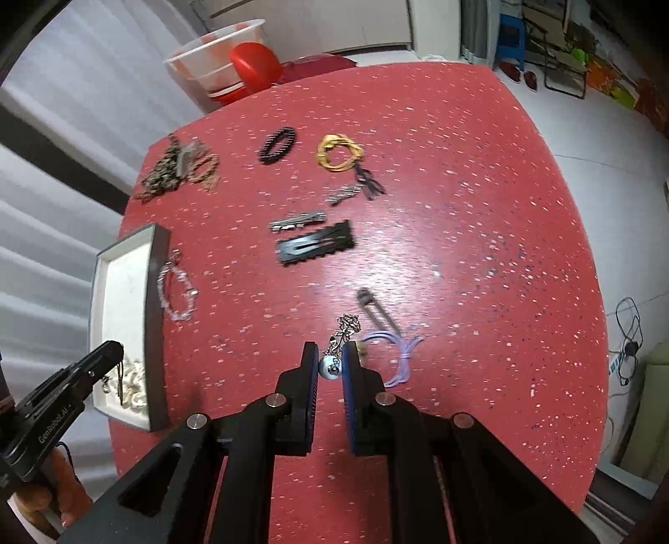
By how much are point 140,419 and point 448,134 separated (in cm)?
58.4

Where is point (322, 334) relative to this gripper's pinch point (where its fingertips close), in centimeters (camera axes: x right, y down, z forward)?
(-0.6, 1.0, 11.2)

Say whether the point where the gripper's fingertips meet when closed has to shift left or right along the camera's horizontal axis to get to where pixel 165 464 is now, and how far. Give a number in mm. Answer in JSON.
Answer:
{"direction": "left", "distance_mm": 43}

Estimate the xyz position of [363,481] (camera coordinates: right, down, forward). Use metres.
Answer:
(0.034, 0.190, 0.195)

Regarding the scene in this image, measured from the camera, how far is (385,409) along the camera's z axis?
0.07m

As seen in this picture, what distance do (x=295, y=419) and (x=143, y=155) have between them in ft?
2.92

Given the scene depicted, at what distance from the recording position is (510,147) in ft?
0.77

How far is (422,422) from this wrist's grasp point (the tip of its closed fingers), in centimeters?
7.3

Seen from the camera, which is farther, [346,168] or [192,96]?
[192,96]

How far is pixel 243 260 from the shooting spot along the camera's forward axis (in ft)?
0.93

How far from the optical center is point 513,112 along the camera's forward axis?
0.797ft

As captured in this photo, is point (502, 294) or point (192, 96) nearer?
point (502, 294)

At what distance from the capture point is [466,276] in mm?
219

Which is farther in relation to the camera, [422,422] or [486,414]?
[486,414]

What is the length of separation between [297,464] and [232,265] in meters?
0.23

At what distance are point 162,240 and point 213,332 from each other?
167 mm

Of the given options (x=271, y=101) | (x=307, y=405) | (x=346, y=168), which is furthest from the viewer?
(x=271, y=101)

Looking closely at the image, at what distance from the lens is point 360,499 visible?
0.621 feet

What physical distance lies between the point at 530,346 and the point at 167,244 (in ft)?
1.54

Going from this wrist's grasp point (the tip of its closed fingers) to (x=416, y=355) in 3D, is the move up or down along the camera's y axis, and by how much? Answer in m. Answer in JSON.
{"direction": "down", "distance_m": 0.026}

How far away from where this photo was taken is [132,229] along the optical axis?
0.38 m

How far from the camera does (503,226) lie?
0.716ft

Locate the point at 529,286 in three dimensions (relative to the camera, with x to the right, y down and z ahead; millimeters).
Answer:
(200, 1, 198)

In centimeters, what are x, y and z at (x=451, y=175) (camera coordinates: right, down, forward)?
(13.8, -12.3, 24.6)

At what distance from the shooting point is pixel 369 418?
70 mm

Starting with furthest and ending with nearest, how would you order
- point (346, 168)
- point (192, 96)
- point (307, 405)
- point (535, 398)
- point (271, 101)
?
1. point (192, 96)
2. point (271, 101)
3. point (346, 168)
4. point (535, 398)
5. point (307, 405)

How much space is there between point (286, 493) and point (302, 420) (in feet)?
0.76
